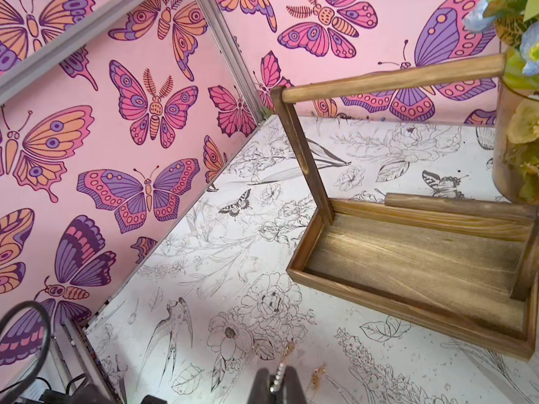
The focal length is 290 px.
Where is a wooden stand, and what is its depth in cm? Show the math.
Location: (432, 260)
Edge pixels: (308, 224), (530, 205)
Size in the image = sqrt((530 - 308)**2 + (224 - 205)**2) = 223 px
True size ~ 29.9 cm
Distance = focal length * true size / size in the image = 290 * 29.9 / 223 = 38.9 cm
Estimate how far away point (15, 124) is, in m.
0.531
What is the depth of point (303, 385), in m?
0.384
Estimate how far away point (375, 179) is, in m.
0.549
